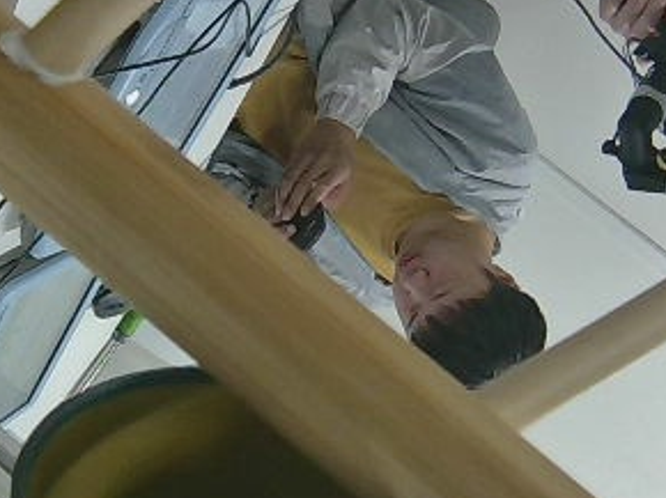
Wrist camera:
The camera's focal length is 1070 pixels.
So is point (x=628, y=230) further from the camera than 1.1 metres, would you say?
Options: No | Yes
Yes
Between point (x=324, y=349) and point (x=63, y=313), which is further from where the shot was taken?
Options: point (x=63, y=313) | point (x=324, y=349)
point (x=63, y=313)
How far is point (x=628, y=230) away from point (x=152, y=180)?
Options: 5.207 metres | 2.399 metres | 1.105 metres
2.399 metres
